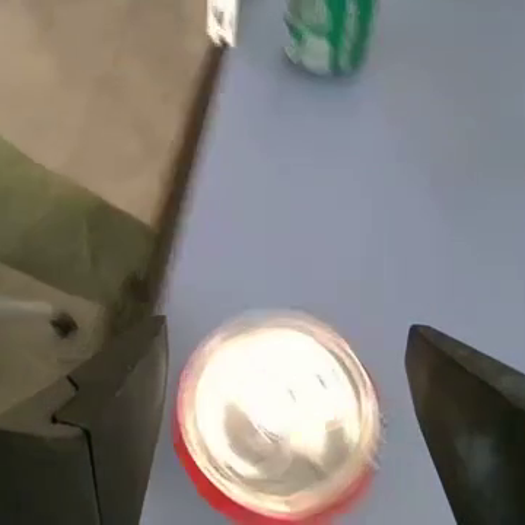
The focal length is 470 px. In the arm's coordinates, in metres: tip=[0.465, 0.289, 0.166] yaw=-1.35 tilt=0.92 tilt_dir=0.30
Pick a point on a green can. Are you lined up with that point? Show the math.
Green can: at (328, 24)
Going straight down, the gripper lands at: (299, 464)
Offset right in the picture ≈ 0.036 m
Offset up in the picture ≈ 0.269 m
Picture right, in the arm's axes = (cos(yaw), sin(yaw)) = (cos(-1.35), sin(-1.35)) = (0.219, -0.976)
Picture up, in the arm's axes = (-sin(yaw), cos(yaw)) = (0.976, 0.219)
Move = offset right · picture right + offset up · picture up = 0.036 · (0.219, -0.976) + 0.269 · (0.976, 0.219) = (0.270, 0.024) m
Target = tip + move = (0.465, 0.289) + (0.270, 0.024) = (0.735, 0.313) m
Distance to move = √(0.270² + 0.024²) = 0.271 m
Lined up (within 0.02 m)? 0.271 ≥ 0.02, so no
